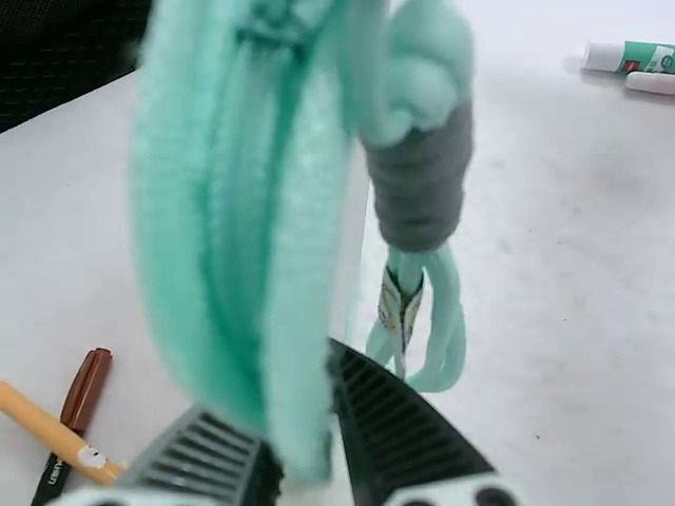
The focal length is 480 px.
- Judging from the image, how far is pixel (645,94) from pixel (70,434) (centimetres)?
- Roughly 33.1 centimeters
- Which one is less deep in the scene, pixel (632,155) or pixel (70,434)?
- Pixel (70,434)
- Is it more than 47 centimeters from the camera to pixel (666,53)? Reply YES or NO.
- NO
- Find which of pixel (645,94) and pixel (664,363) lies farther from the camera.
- Pixel (645,94)
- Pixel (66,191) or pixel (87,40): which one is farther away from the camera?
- Pixel (87,40)
